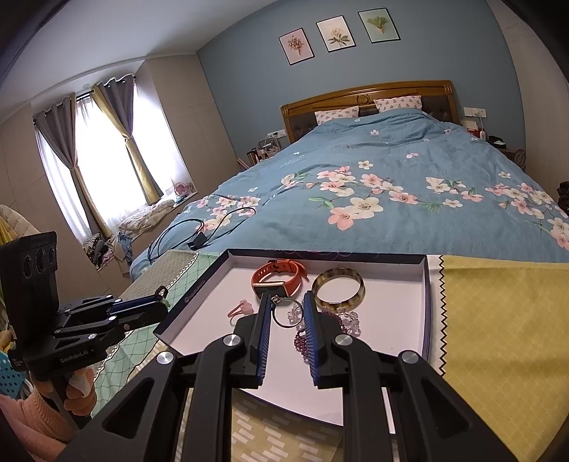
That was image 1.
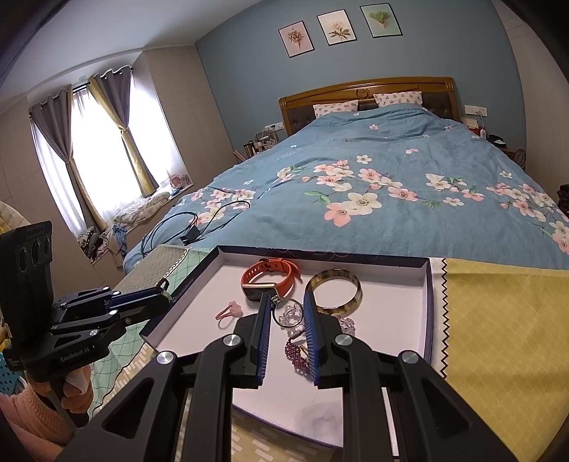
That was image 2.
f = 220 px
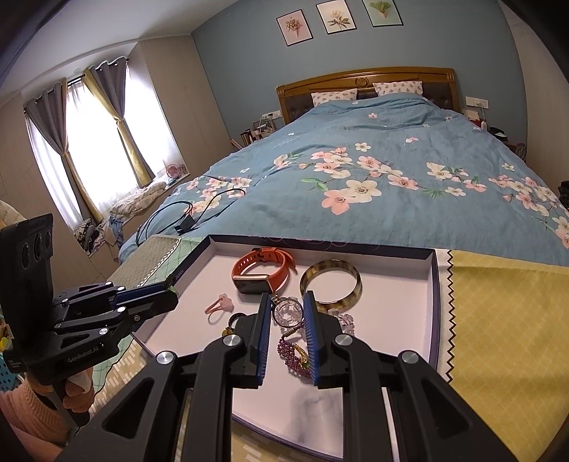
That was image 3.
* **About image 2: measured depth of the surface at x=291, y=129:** 2130 millimetres
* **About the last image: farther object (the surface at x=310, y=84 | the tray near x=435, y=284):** the surface at x=310, y=84
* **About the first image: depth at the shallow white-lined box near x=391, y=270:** 232 millimetres
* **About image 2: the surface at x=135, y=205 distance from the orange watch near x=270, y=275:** 2397 millimetres
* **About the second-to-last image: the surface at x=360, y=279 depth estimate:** 234 millimetres
